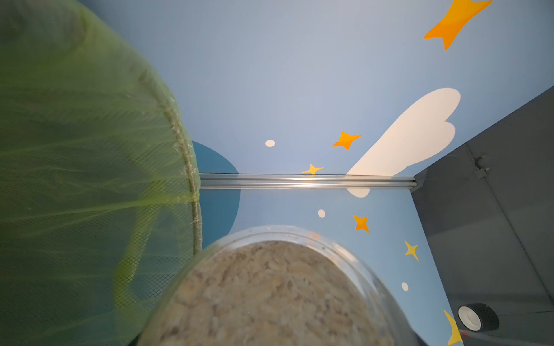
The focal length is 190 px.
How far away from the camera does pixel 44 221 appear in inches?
7.28

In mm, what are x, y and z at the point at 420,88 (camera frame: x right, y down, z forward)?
(275, -172, 363)

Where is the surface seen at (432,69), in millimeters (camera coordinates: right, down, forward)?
(271, -187, 330)

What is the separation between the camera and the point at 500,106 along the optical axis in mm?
415

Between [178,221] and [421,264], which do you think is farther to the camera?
[421,264]

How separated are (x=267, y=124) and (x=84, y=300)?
0.365 metres

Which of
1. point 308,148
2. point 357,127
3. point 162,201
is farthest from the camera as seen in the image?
point 308,148

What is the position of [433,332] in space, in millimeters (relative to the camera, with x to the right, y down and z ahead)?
(434, 368, 522)

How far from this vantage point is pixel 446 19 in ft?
0.876

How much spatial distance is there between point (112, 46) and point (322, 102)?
343mm

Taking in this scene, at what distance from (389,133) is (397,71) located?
0.171 metres

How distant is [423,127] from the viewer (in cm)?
45.5

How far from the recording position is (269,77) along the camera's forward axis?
324 millimetres

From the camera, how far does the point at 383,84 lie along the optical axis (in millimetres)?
349

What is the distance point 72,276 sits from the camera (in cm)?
19.4

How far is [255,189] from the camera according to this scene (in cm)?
58.3

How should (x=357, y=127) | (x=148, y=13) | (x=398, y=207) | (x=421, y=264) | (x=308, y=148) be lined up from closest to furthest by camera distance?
1. (x=148, y=13)
2. (x=357, y=127)
3. (x=308, y=148)
4. (x=421, y=264)
5. (x=398, y=207)

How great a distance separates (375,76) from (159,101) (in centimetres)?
34.9

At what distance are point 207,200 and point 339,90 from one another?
415 millimetres

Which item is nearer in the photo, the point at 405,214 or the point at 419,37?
the point at 419,37

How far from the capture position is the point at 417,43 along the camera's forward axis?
0.958 feet

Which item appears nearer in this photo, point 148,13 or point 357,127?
point 148,13

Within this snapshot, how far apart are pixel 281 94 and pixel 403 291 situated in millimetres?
599
